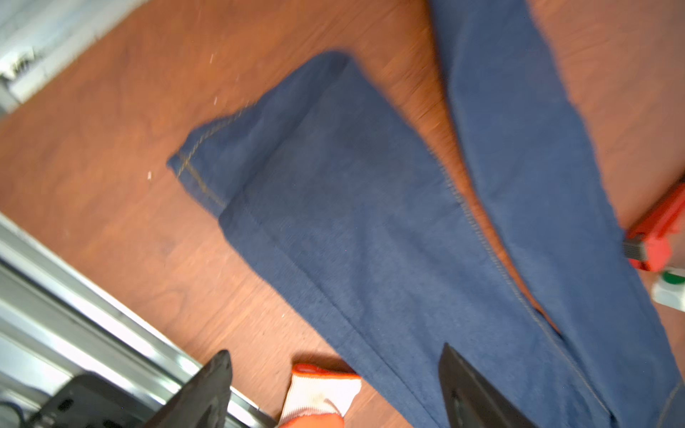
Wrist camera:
In the gripper frame, what's the up/down move from the current aim to the trousers at pixel [329, 193]?
I'd say 0.017 meters up.
Need the left-right offset of the trousers at pixel [329, 193] wrt the fingertips.
Estimate: 0.003 meters left.
